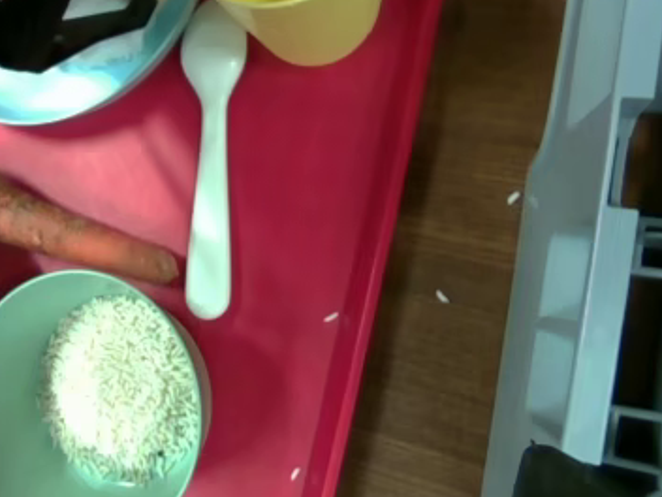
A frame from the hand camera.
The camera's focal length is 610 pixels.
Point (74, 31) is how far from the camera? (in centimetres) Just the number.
22.5

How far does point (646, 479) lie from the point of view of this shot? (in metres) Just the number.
0.246

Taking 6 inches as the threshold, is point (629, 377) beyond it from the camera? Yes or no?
yes

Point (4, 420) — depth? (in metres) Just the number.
0.267

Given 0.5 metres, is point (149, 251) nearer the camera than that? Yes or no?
yes

